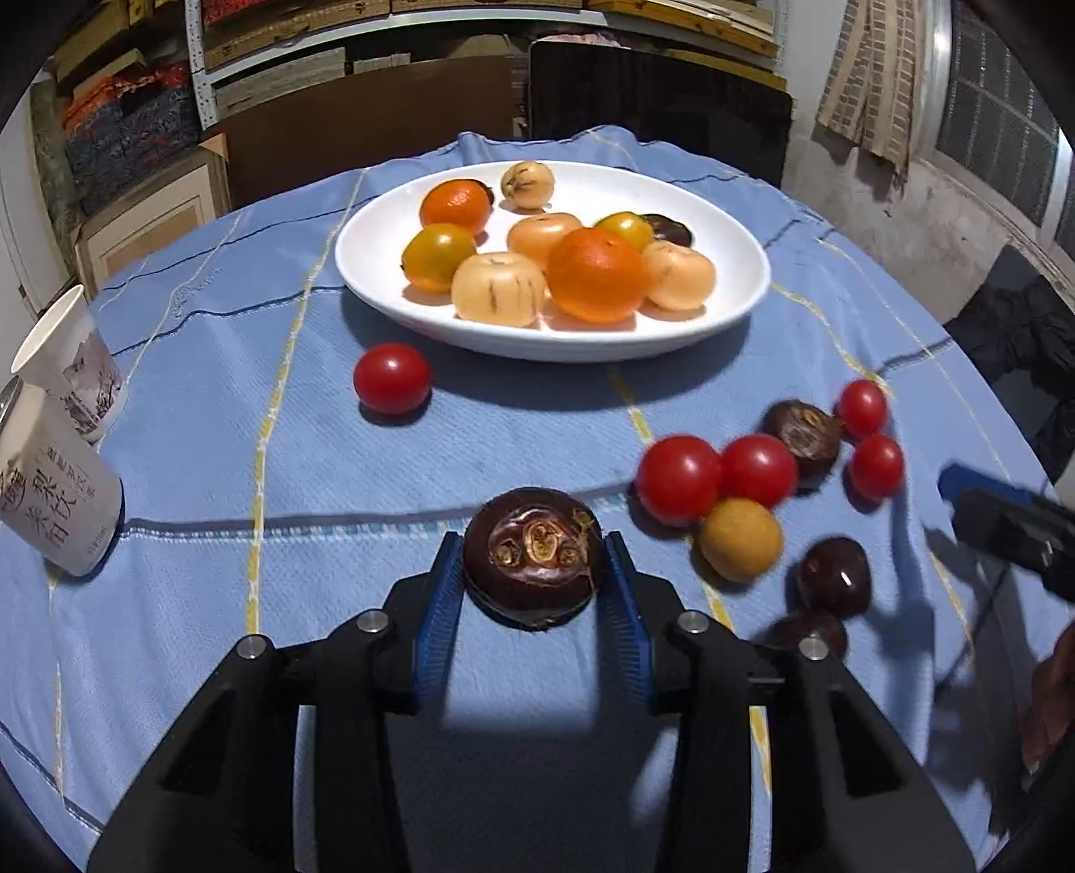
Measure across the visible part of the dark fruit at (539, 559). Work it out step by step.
Actual span ~ 3.8 cm
Opposite edges: (463, 559), (601, 559)
Span in pixels = 601 - 463 = 138 px
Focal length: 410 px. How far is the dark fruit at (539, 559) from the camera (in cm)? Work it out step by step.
Depth = focal length * actual span / span in pixels = 410 * 3.8 / 138 = 11.3 cm
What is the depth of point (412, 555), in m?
0.129
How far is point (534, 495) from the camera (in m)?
0.118
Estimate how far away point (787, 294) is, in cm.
23.2
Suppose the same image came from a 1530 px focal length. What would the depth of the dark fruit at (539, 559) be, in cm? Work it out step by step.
Depth = focal length * actual span / span in pixels = 1530 * 3.8 / 138 = 42.1 cm
